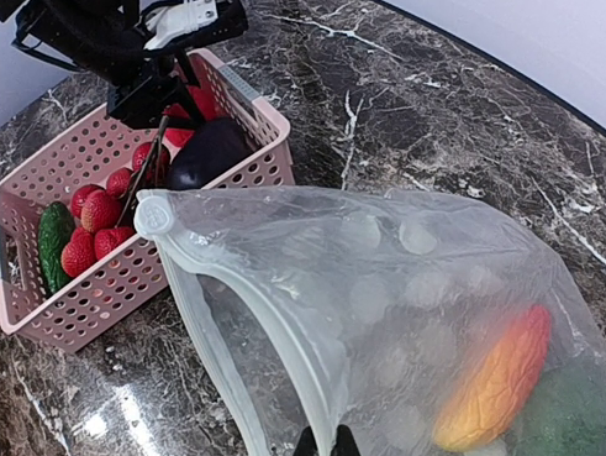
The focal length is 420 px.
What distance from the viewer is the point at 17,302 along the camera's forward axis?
0.314 meters

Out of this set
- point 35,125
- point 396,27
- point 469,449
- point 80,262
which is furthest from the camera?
point 35,125

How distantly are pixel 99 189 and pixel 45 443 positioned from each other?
240 millimetres

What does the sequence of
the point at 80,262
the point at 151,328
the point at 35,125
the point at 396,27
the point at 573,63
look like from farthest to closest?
the point at 35,125 > the point at 396,27 > the point at 573,63 > the point at 151,328 > the point at 80,262

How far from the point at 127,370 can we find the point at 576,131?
0.495m

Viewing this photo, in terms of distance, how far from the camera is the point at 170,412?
30.5cm

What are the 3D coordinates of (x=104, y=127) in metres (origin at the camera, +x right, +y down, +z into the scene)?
(-0.223, -0.111, 0.430)

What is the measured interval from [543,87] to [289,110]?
12.12 inches

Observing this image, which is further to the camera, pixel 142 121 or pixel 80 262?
pixel 142 121

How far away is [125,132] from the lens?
1.475 ft

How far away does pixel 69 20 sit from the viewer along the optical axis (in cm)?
26.9

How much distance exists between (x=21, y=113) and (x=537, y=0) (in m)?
0.826

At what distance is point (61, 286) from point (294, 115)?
303mm

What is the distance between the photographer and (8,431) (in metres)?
0.315

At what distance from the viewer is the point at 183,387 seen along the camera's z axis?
12.42 inches

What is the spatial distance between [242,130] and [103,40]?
0.163 meters

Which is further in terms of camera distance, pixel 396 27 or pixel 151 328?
pixel 396 27

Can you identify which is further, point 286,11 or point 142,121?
point 286,11

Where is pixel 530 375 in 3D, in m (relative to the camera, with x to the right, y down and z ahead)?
(0.137, 0.090, 0.221)

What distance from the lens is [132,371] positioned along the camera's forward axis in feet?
1.087

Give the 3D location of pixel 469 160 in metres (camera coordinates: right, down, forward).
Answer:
(0.159, -0.065, 0.379)

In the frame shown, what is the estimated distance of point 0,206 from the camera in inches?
14.91

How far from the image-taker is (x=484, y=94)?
1.390 ft
